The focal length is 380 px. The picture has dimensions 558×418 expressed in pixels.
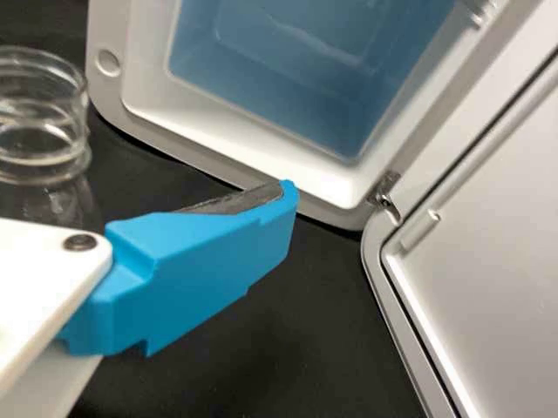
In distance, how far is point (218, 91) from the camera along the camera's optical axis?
373mm

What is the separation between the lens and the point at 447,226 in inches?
9.66

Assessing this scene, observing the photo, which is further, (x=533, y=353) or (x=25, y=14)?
(x=25, y=14)

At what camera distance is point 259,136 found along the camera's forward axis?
1.143 feet

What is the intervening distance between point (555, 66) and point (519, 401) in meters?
0.168

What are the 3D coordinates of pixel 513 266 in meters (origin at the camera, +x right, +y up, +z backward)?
(0.125, -0.030, -0.202)

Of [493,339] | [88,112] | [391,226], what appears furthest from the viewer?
[88,112]

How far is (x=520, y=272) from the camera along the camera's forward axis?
19.7 centimetres

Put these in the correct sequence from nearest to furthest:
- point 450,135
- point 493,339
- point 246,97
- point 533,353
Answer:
point 533,353
point 493,339
point 450,135
point 246,97

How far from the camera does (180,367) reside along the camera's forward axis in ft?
0.686

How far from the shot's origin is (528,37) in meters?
0.209

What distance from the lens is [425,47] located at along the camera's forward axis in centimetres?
31.6

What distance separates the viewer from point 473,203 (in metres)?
0.230

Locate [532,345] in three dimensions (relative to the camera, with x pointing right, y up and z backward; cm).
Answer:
(12.5, -6.6, -18.6)

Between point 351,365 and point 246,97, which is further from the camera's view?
point 246,97

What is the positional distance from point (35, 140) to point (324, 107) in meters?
0.348

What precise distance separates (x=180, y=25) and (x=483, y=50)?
0.250 m

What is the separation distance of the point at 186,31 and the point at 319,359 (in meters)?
0.310

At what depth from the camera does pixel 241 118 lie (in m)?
0.359

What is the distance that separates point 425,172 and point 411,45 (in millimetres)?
158

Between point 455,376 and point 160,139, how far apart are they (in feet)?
0.880

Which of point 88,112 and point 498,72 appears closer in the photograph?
point 498,72

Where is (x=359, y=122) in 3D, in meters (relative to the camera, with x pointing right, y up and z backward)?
(0.093, 0.097, -0.421)
